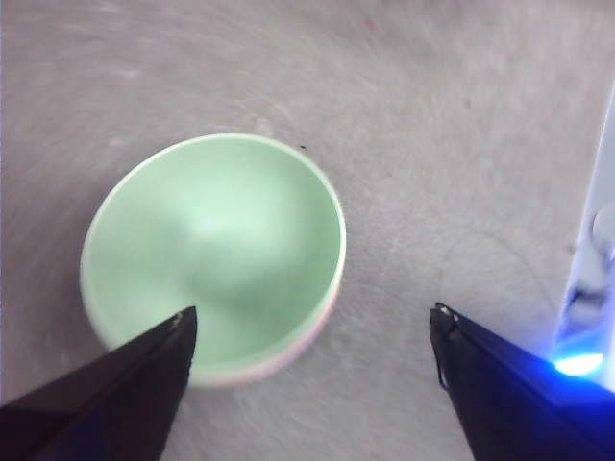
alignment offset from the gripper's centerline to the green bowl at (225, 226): left by 0.073 meters and down by 0.048 meters
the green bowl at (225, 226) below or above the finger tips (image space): above
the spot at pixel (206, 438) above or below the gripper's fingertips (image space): below
